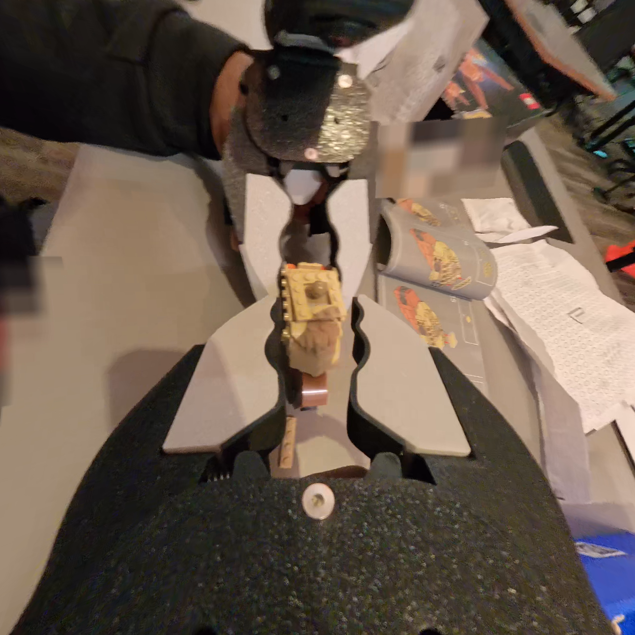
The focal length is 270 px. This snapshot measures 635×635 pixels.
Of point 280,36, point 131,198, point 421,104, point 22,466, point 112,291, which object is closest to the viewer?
point 280,36

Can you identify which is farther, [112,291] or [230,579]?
[112,291]

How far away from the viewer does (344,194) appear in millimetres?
170

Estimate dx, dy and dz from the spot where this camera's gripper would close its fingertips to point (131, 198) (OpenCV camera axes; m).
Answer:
(-0.149, -0.085, 0.069)

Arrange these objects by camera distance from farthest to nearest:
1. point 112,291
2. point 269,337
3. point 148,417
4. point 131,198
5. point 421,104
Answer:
point 421,104 → point 131,198 → point 112,291 → point 269,337 → point 148,417

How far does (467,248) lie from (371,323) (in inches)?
9.52

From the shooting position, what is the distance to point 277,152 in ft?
0.50

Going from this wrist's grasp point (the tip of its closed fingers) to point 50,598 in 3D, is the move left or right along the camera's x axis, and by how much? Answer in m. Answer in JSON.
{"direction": "left", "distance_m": 0.041}

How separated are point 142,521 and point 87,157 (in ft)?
0.91

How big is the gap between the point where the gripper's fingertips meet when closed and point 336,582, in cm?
11.5

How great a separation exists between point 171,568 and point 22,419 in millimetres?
175

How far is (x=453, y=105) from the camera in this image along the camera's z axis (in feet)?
1.02

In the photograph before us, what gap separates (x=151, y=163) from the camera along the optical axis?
0.23 metres

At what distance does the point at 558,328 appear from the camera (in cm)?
29.7

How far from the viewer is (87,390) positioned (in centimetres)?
16.1

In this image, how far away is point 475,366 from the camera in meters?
0.27

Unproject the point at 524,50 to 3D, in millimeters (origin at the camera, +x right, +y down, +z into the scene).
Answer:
(1352, -1746, 1744)

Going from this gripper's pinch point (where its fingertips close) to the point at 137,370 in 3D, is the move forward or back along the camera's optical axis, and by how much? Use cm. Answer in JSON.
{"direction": "forward", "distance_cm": 2.9}

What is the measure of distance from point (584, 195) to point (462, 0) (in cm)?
393.4

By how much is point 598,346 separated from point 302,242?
1.125 feet

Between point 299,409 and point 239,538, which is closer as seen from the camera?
point 239,538

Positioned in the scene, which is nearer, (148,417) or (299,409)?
(148,417)

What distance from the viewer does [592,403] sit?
0.29 metres

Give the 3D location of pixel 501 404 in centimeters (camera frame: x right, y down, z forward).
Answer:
(18.7, 8.9, 27.1)

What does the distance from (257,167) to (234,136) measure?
19mm

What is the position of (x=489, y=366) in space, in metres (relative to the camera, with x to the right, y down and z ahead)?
(0.185, 0.053, 0.286)

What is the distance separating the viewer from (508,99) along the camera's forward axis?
1.271ft
